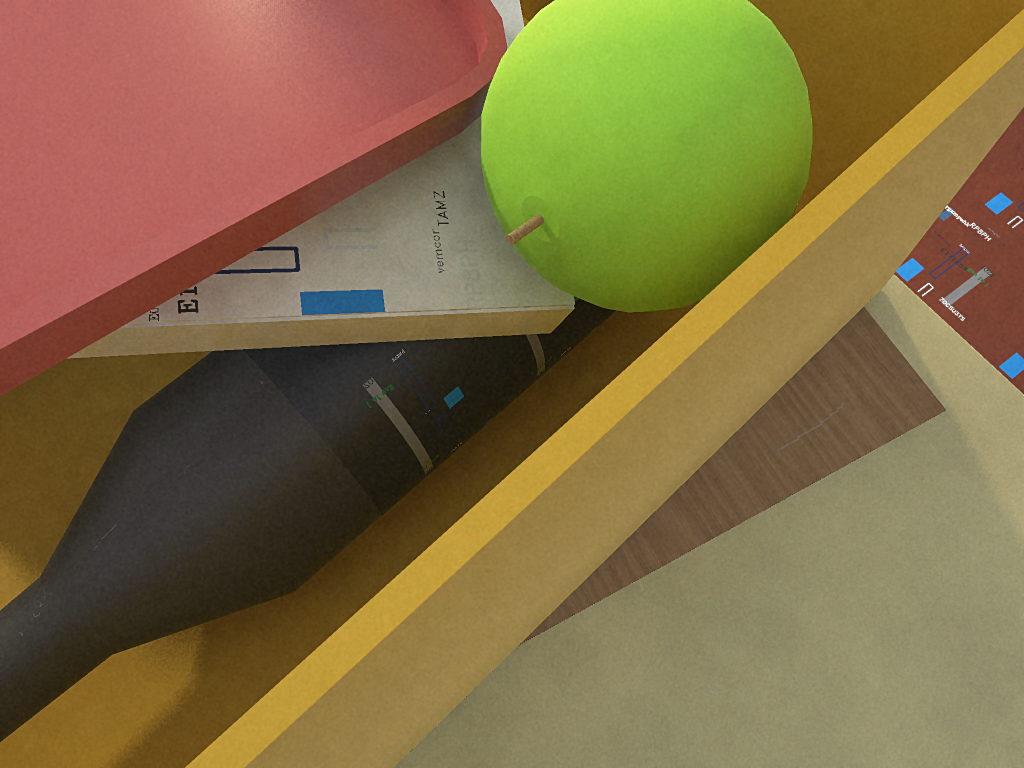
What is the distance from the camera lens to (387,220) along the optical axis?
22.9 centimetres

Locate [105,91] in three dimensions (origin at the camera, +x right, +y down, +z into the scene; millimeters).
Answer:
(-93, -67, 189)

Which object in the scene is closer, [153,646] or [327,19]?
[327,19]

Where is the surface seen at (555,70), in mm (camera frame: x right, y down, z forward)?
(9, -68, 179)

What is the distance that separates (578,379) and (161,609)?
0.164 meters

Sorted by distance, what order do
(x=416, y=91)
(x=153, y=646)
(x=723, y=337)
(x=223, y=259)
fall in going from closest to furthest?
1. (x=723, y=337)
2. (x=223, y=259)
3. (x=416, y=91)
4. (x=153, y=646)

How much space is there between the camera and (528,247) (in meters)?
0.206

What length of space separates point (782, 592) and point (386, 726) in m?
0.160

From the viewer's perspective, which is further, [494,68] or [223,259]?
[494,68]

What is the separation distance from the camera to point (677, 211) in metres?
0.177

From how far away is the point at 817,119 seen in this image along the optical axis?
0.297 meters

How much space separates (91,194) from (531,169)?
0.306 feet

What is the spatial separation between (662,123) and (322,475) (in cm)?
13.6

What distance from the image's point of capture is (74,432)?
1.034 feet

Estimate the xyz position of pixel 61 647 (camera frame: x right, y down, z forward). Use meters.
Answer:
(-0.128, 0.075, 0.235)

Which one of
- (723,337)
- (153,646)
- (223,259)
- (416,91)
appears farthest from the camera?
(153,646)

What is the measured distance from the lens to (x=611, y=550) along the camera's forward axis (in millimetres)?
285

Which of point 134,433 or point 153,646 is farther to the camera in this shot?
point 153,646

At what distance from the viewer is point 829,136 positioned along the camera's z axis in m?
0.298

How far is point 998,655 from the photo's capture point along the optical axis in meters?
0.280

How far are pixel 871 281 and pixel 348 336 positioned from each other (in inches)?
6.93

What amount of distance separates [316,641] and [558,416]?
117 millimetres

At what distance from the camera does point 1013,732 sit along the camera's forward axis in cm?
27.1
